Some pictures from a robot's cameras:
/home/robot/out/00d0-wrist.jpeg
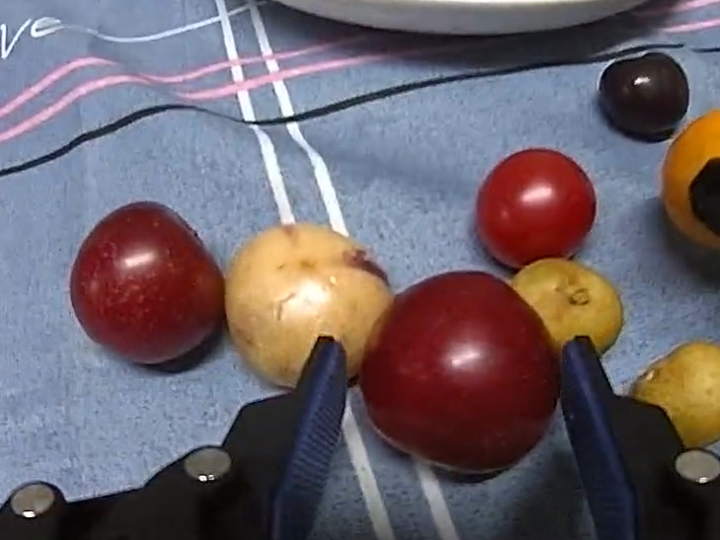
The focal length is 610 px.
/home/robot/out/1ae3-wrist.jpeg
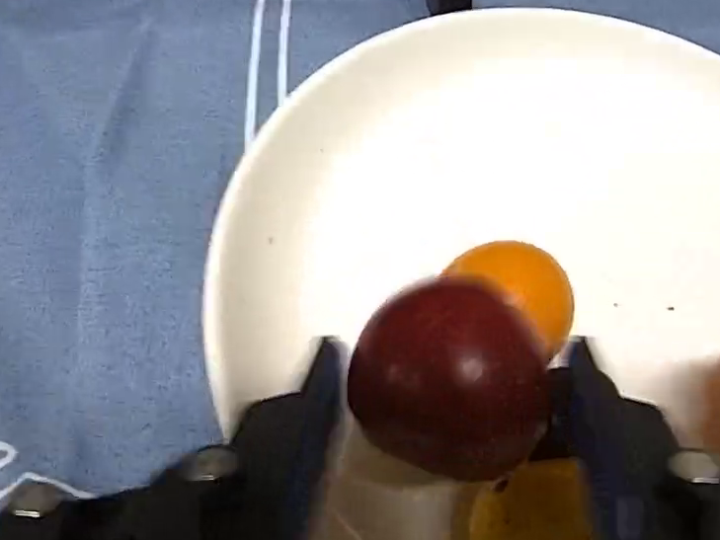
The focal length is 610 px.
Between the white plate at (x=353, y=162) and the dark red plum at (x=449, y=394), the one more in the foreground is the dark red plum.
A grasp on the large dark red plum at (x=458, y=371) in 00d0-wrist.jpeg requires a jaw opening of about 4 cm.
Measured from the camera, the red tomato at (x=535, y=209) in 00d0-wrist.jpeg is 15 cm away.
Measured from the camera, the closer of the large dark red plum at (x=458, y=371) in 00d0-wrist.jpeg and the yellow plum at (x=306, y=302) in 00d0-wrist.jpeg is the large dark red plum.
